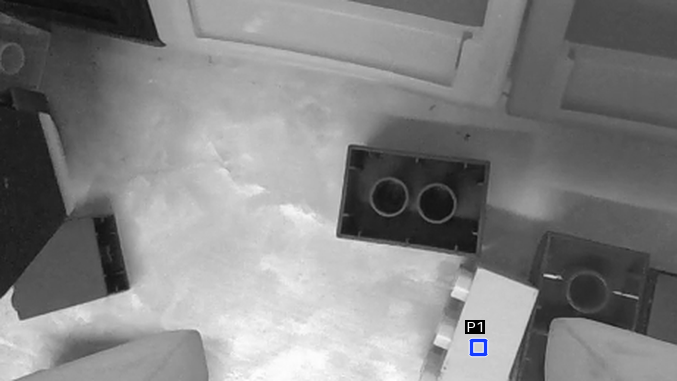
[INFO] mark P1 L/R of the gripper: right
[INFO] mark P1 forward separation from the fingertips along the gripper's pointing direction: 2.3 inches
